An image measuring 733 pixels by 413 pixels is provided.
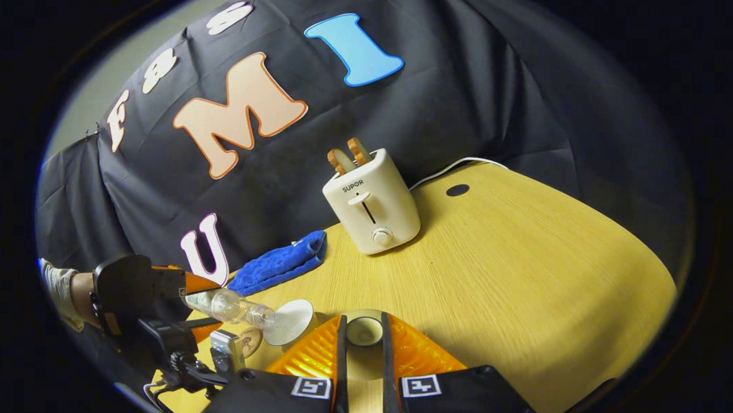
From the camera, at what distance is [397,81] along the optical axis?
49.1 cm

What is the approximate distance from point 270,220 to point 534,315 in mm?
753

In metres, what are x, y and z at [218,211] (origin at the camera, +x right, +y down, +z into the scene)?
(-0.530, 0.007, 0.663)

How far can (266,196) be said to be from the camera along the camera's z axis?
661 mm

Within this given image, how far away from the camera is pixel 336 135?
58.5 cm

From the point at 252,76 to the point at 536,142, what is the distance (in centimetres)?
85.1

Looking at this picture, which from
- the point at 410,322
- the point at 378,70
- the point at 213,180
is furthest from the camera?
the point at 213,180

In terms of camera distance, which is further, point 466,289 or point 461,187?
point 461,187

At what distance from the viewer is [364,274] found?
35.4cm

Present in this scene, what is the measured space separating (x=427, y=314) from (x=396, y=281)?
0.089m

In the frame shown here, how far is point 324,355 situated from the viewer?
8.4cm

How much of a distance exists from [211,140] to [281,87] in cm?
28.8

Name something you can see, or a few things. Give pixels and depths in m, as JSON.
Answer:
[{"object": "blue cloth", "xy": [278, 262], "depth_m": 0.535}, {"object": "teacup lid", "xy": [364, 330], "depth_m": 0.119}]

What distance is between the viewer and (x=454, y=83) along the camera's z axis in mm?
449

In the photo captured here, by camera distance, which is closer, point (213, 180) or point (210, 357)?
point (210, 357)

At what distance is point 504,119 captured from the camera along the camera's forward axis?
464 mm

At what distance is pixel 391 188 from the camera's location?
34.3 centimetres

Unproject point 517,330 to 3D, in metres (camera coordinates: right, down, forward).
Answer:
(0.139, 0.122, 0.132)
